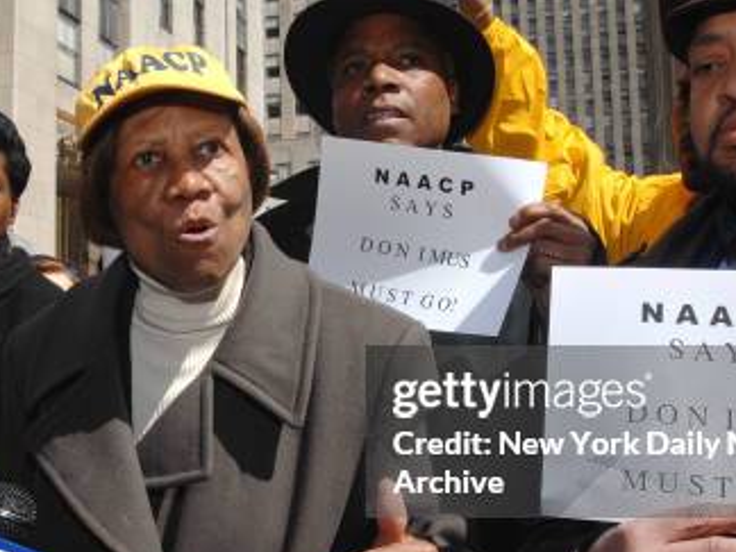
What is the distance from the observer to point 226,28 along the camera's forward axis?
37.9 m

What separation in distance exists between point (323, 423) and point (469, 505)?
36cm

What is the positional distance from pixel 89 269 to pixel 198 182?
4718mm

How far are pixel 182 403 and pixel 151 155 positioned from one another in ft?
1.74

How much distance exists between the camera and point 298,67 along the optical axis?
300cm

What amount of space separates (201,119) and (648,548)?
1.20 metres

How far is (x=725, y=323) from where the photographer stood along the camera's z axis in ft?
5.16

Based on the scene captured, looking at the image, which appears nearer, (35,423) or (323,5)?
(35,423)

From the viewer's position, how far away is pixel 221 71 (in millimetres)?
2181

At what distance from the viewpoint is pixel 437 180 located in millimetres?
2444

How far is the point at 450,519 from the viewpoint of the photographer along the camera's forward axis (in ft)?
5.87

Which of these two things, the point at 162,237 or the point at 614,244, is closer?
the point at 162,237

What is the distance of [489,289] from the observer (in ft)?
7.86

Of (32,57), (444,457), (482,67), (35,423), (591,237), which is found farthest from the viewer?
(32,57)

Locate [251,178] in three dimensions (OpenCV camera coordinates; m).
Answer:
(-0.27, -0.22, 2.35)

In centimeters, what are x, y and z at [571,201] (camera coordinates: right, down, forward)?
(58, -22, 309)

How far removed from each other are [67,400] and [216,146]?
61 centimetres

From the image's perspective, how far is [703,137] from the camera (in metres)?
1.81

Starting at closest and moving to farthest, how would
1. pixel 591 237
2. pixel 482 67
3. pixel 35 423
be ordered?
pixel 35 423, pixel 591 237, pixel 482 67

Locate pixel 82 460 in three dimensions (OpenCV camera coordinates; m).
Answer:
(-0.52, 0.34, 1.87)

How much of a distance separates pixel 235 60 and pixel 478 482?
3886 centimetres

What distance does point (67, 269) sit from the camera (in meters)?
4.61

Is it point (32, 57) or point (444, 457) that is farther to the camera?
point (32, 57)
